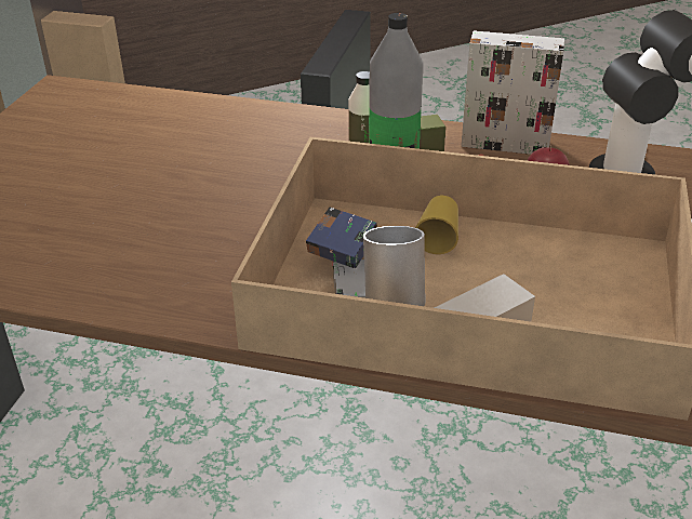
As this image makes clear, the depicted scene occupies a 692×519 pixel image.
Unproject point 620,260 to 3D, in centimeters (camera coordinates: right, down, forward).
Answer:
(43.2, 0.1, 137.9)

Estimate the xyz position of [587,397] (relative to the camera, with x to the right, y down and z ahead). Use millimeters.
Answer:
(312, 178, 1128)

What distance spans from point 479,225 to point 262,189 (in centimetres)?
39.0

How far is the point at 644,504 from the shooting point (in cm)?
203.1

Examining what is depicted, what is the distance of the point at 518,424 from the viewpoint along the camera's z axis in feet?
7.32

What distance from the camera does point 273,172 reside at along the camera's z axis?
160.4 cm

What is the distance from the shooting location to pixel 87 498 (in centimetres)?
205.2

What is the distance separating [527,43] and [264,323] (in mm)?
731

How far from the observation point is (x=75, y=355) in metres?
2.44

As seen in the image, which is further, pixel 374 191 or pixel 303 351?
pixel 374 191

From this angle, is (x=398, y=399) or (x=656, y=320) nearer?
(x=656, y=320)

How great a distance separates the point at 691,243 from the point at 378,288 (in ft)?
1.44

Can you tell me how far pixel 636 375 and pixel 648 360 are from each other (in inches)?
1.14

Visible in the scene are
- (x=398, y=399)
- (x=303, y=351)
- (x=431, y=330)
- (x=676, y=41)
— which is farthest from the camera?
(x=398, y=399)

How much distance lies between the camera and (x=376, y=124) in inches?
57.62

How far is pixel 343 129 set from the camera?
68.26 inches

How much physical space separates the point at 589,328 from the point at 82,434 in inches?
56.68

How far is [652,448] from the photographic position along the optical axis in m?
2.17

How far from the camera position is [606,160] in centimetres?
153.1

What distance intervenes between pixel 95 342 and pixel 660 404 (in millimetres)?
1771

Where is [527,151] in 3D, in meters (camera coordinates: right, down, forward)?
(0.341, -0.203, 1.648)

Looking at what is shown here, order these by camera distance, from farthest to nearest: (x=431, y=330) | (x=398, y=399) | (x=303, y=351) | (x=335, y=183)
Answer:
1. (x=398, y=399)
2. (x=335, y=183)
3. (x=303, y=351)
4. (x=431, y=330)
